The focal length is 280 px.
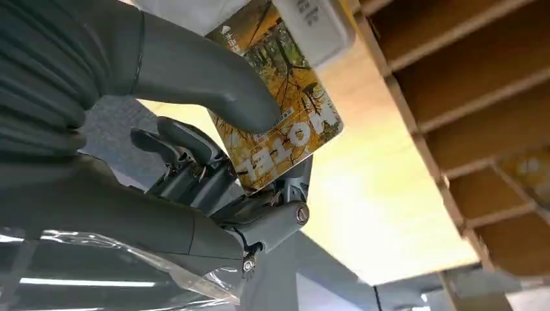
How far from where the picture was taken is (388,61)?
0.104 m

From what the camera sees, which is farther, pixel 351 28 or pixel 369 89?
pixel 369 89

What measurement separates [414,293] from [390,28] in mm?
3396

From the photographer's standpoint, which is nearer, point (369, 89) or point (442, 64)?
point (442, 64)

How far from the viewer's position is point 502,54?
0.350 feet

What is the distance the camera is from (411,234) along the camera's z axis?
38.5 centimetres

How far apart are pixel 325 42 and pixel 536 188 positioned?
0.126m

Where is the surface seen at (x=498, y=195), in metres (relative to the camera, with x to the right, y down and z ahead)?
(0.099, 0.017, 0.124)

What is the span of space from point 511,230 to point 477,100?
3.11 inches

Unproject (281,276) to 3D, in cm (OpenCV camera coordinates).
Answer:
(2.3, 43.0, 101.3)

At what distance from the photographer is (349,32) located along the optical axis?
0.166 meters

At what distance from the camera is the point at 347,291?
279.3 cm

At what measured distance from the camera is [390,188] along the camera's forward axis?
306 mm

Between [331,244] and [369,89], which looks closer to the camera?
[369,89]

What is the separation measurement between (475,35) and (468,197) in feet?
0.239

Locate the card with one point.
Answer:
(286, 110)

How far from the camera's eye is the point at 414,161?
27.4cm

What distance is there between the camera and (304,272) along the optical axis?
242.6 cm
